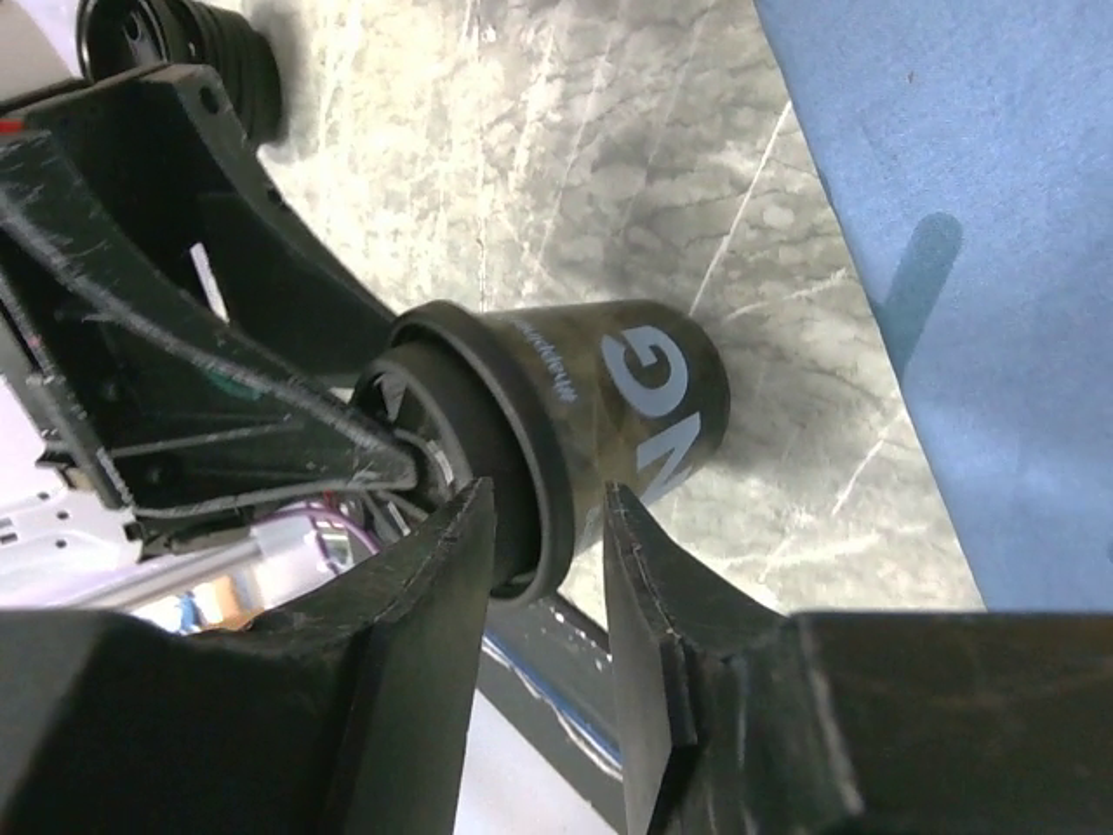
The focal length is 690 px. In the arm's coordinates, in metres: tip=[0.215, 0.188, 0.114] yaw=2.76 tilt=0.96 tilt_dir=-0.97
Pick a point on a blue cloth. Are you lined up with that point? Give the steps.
Blue cloth: at (957, 120)
Going straight down, the gripper lands at: (812, 388)
Offset right in the image ≈ 0.032 m
Offset up in the image ≈ 0.076 m
Image right, in the arm's axes = (cos(yaw), sin(yaw)) = (cos(2.76), sin(2.76)) = (-0.928, 0.372)
Image up, in the arm's axes = (-sin(yaw), cos(yaw)) = (-0.372, -0.928)
Move = offset right · image right + offset up · image up = 0.032 · (-0.928, 0.372) + 0.076 · (-0.372, -0.928) = (-0.058, -0.059) m
Goal = tip + move = (0.215, 0.188) + (-0.058, -0.059) = (0.157, 0.129) m
Length of the move = √((-0.058)² + (-0.059)²) = 0.083 m
Lined up (within 0.02 m)? 0.083 ≥ 0.02, so no
